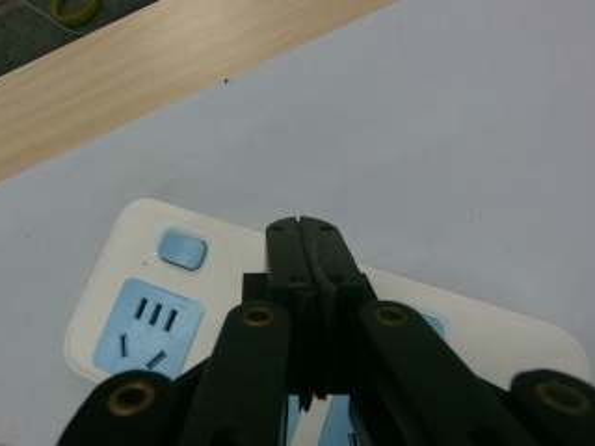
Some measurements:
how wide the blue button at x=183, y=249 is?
0.012 m
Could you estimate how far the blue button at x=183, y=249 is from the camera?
0.148 m
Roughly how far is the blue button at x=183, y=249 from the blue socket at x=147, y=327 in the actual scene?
0.030 m
